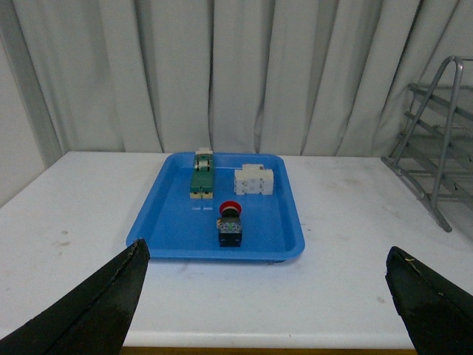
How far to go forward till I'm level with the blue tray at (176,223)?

33.1 centimetres

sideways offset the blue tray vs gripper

Left: 11.3 centimetres

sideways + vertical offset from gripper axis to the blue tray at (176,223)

Left: 11.3 centimetres; down: 25.1 centimetres

